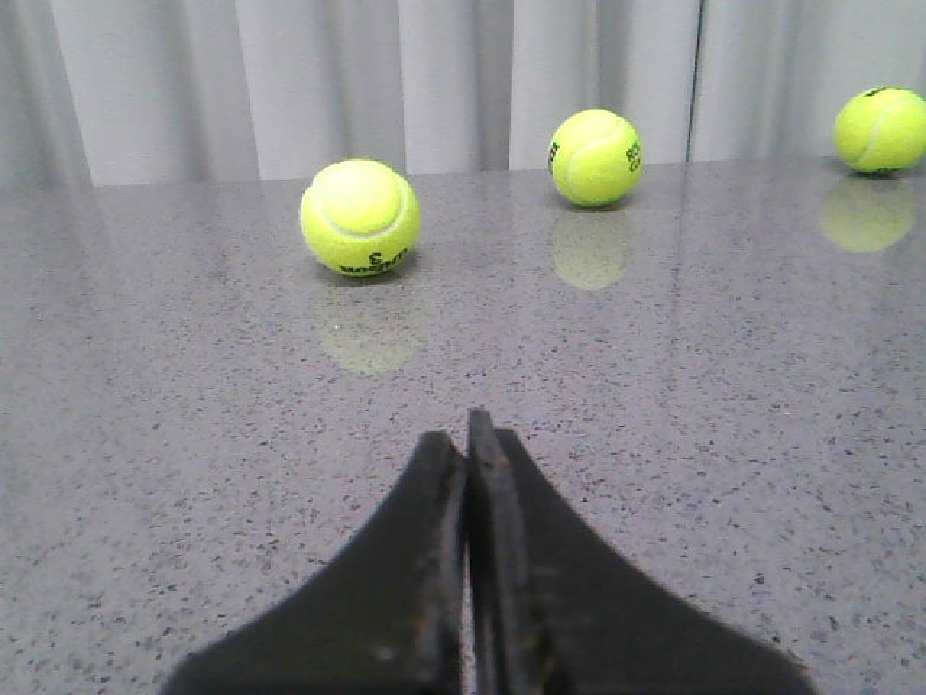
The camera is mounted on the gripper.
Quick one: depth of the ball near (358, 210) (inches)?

It's about 15.9in away.

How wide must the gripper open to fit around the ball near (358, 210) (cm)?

Around 7.0cm, I'd say.

